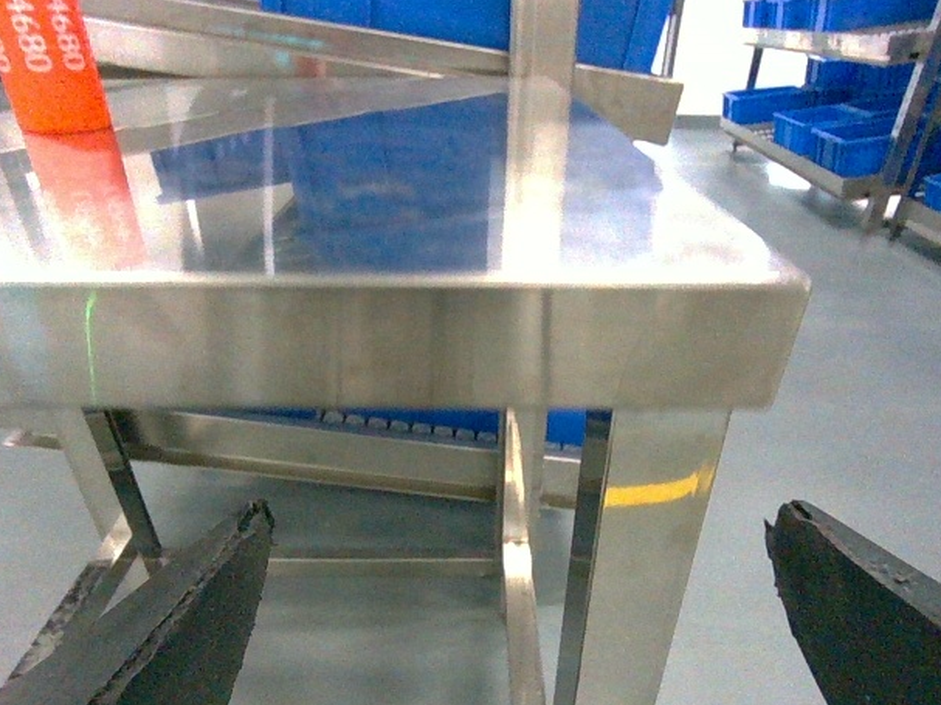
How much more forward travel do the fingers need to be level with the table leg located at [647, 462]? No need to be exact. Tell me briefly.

Something like 9 centimetres.

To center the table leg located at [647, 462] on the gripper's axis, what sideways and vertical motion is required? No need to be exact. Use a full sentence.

It's 5 centimetres to the right and 6 centimetres down in the gripper's frame.

